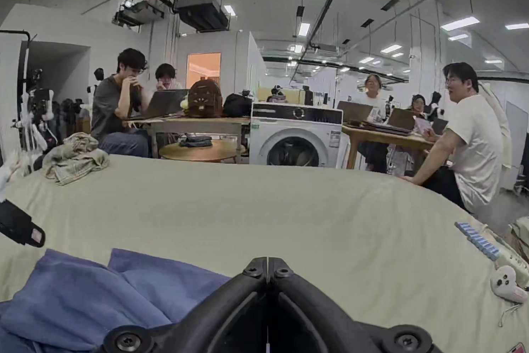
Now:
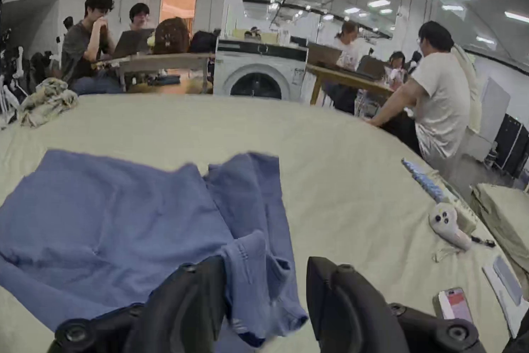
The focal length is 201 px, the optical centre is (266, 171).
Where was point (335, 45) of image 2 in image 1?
[363, 100]
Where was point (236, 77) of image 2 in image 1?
[272, 142]
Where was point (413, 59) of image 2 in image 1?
[433, 101]
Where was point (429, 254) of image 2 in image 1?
[496, 321]
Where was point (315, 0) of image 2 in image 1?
[330, 54]
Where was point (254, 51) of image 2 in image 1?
[290, 116]
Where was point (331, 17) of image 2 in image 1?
[348, 69]
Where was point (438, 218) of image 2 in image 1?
[499, 282]
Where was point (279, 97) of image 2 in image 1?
[317, 160]
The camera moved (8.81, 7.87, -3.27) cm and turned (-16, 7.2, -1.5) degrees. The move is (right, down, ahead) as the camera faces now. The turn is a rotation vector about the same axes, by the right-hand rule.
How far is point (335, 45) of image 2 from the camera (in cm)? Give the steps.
Same point in image 1: (363, 100)
Lens distortion: too large to triangulate
Depth by eye ≈ 186.4 cm
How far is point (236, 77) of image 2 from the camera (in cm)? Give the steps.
Same point in image 1: (272, 142)
Lens distortion: too large to triangulate
Depth by eye ≈ 120.3 cm
